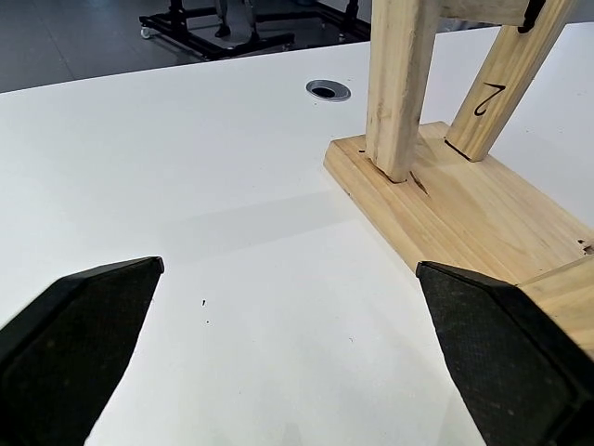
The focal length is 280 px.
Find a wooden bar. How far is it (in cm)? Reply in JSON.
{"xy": [403, 23], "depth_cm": 16.4}
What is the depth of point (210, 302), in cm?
17.4
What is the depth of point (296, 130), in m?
0.309
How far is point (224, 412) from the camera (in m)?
0.138
